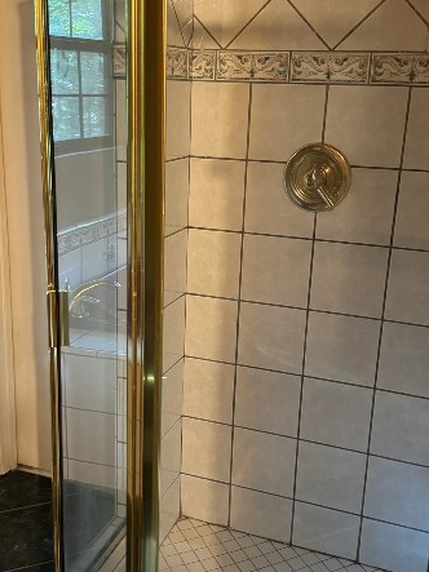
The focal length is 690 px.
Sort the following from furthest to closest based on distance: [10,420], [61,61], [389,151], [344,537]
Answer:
[10,420] > [344,537] > [389,151] > [61,61]

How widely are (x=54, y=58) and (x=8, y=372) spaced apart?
1.34m

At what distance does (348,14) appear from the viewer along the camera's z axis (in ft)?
5.93

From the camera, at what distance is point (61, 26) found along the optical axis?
1.54 m

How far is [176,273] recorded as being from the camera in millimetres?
2057

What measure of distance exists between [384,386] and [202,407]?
1.92 feet

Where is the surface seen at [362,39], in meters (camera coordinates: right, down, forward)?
(0.38, -0.64, 1.80)

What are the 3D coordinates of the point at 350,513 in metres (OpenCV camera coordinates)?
(0.42, 0.71, 2.15)

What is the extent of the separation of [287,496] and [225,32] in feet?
4.65

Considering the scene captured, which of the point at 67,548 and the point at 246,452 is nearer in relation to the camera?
the point at 67,548

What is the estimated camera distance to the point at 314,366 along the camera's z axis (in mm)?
2066

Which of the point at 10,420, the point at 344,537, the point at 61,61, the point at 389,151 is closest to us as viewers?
the point at 61,61

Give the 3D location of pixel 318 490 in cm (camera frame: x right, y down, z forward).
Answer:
(33, 64, 217)

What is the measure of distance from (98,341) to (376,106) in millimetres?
943

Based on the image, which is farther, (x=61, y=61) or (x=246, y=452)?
(x=246, y=452)

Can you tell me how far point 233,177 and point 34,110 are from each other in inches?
29.9

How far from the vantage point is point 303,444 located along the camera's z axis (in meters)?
2.15

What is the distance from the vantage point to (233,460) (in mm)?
2252

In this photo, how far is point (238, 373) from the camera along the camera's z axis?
2.16 metres

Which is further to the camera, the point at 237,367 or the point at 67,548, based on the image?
the point at 237,367

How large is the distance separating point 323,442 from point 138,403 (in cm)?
113

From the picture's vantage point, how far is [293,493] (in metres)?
2.20

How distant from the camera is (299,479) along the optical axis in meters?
2.19
